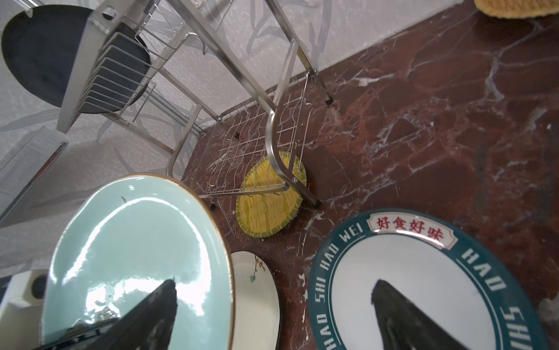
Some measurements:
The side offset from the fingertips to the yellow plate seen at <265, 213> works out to 1.1 cm left.
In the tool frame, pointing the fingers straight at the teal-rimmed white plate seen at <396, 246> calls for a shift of 15.7 cm right and 9.4 cm down.
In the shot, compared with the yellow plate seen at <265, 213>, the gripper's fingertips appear lower.
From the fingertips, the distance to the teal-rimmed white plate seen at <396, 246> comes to 21.7 cm.
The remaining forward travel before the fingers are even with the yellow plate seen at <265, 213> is 26.4 cm.
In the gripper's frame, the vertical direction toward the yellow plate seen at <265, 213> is down.
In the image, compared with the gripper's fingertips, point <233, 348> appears lower.
